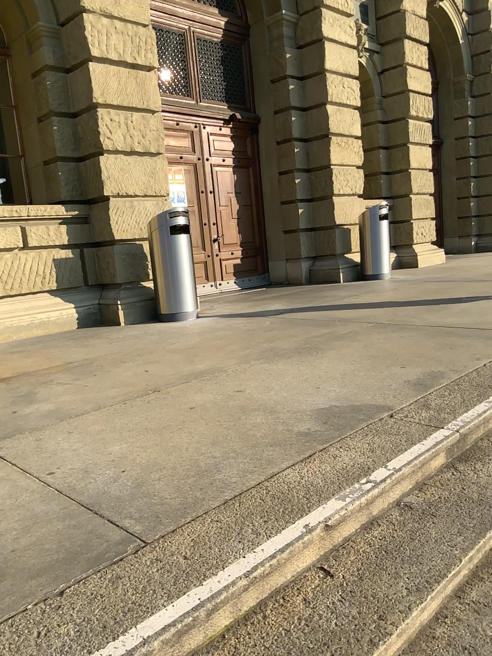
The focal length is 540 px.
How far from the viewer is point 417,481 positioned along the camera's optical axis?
2180 mm

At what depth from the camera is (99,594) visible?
140 centimetres

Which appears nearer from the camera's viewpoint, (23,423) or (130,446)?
(130,446)

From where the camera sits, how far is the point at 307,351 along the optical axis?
13.1ft

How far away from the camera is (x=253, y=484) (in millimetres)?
1945

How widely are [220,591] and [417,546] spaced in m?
0.70

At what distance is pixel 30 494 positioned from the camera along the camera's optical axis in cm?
203

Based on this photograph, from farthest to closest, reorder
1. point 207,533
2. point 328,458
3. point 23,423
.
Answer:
point 23,423, point 328,458, point 207,533

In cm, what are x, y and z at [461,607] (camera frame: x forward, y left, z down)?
(165, -65, 87)

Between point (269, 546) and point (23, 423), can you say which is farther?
point (23, 423)

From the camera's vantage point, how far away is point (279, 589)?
1.57 meters

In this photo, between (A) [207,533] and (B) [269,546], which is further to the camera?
(A) [207,533]

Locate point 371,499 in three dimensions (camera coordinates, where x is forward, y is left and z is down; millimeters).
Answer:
(1899, -442, 624)

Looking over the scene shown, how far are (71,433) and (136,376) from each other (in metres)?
0.95

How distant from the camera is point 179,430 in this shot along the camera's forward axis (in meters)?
2.58

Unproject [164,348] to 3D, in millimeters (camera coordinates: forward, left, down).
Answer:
(4320, 642, 220)

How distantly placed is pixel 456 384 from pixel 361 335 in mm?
1583

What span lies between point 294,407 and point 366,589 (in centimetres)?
127

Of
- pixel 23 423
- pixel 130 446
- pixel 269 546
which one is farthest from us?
pixel 23 423

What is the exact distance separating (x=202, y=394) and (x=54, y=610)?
179 cm

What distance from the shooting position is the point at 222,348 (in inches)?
166

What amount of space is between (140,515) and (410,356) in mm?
2387

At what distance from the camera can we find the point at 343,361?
12.0 feet
